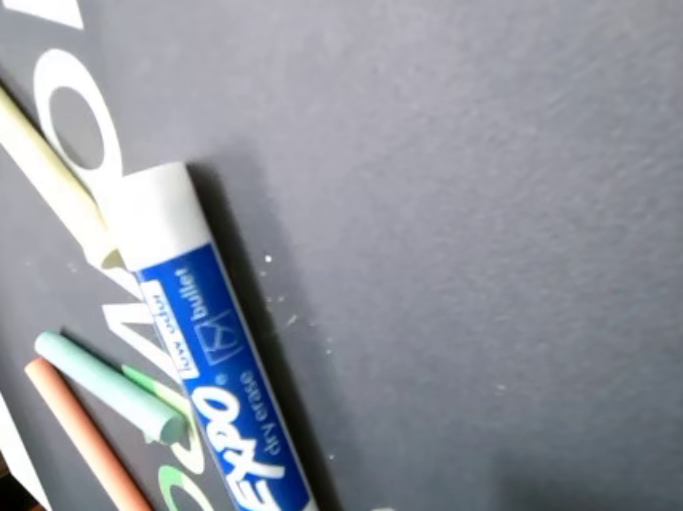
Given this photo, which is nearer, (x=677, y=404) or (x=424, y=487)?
(x=677, y=404)

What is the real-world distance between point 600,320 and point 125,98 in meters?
0.105

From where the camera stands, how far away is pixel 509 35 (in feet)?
0.220

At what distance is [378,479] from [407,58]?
83 millimetres

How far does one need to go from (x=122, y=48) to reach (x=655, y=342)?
111 mm

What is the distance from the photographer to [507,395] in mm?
86

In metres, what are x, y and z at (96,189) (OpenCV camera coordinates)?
(-0.065, -0.018, 0.148)

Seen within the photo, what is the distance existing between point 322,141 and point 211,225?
4.0cm

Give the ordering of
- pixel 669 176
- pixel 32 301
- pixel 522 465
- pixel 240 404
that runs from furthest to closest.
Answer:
1. pixel 32 301
2. pixel 240 404
3. pixel 522 465
4. pixel 669 176

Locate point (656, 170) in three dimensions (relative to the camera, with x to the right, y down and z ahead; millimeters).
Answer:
(35, -9, 62)

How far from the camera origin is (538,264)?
0.245 feet

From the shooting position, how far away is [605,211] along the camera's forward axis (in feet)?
0.219

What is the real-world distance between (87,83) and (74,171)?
3.0 centimetres

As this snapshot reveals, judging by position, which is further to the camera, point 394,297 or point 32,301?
point 32,301

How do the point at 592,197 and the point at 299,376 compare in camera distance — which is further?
the point at 299,376

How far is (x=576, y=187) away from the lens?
6.8 centimetres

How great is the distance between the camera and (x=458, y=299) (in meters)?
0.085

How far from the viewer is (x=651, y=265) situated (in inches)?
2.58

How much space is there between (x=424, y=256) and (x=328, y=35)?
0.036m

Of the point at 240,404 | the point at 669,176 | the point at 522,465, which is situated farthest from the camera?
the point at 240,404

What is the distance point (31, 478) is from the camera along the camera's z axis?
1.201 feet

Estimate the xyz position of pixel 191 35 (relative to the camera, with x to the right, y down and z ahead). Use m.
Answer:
(-0.027, -0.040, 0.103)

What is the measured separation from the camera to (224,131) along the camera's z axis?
0.348 ft
